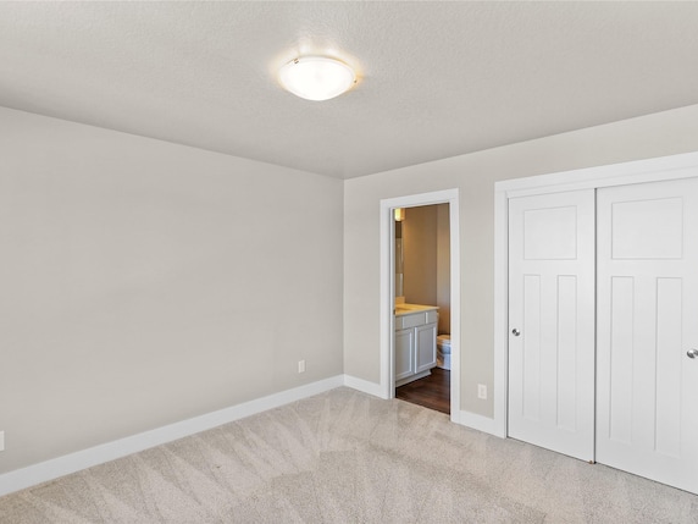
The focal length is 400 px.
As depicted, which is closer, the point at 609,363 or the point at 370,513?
the point at 370,513

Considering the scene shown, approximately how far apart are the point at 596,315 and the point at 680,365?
0.53 meters

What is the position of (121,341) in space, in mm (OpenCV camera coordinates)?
(-1666, 580, 2896)

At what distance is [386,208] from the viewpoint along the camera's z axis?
4.18 m

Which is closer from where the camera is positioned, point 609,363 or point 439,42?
point 439,42

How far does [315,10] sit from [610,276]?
2582 millimetres

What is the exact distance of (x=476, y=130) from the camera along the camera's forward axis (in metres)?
2.91

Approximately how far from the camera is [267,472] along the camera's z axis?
270 cm

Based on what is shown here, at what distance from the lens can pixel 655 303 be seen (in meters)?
2.67

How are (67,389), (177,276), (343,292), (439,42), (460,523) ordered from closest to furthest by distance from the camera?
(439,42)
(460,523)
(67,389)
(177,276)
(343,292)

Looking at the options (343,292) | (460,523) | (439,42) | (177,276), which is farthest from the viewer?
(343,292)

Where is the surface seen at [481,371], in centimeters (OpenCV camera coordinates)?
(112, 93, 345)

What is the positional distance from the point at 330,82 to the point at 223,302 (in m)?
2.23

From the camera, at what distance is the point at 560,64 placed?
76.7 inches

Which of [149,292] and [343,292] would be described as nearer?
[149,292]

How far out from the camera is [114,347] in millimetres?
2864

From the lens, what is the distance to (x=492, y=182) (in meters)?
3.38

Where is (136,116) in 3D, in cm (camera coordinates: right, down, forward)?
(-139, -95, 259)

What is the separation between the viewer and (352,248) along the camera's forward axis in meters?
4.53

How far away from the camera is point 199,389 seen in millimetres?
3346

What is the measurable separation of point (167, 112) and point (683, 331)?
3.52m

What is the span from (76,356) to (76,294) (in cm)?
42

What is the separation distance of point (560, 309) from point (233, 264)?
2.70 meters
